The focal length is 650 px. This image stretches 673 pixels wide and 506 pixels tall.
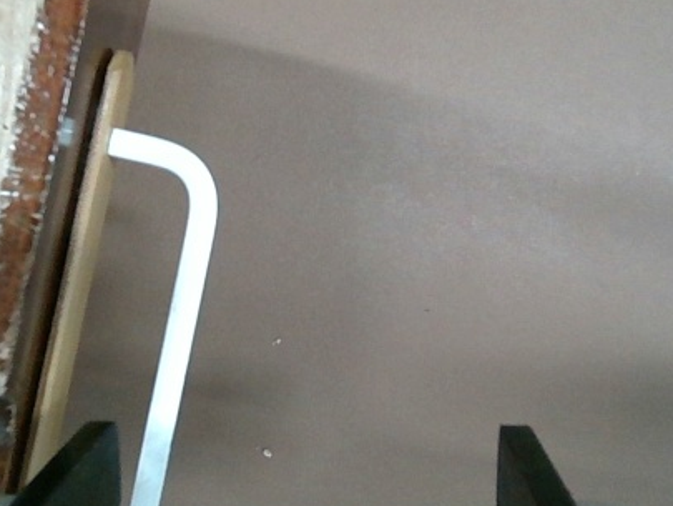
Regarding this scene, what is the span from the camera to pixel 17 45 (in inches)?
7.42

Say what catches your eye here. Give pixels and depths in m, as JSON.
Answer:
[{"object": "white handle", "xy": [180, 342], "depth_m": 0.277}]

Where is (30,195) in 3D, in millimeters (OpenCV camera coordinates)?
(-60, -11, 126)

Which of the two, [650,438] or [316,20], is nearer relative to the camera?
[316,20]

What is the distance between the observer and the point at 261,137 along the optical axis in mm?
316

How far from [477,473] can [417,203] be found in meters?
0.14

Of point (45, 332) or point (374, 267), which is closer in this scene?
point (45, 332)

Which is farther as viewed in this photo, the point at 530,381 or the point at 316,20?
the point at 530,381

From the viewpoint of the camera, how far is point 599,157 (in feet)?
1.11

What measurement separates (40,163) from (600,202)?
0.960ft

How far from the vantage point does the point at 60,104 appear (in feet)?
0.41

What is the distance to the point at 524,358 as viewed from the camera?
33.8cm

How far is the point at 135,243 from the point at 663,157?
0.923 feet

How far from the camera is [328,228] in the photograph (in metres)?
0.32

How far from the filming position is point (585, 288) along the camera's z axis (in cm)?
34.1

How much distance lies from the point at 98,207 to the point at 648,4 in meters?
0.32

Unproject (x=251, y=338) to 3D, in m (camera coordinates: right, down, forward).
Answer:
(-0.041, 0.041, 0.320)

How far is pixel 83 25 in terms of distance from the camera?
12.7cm
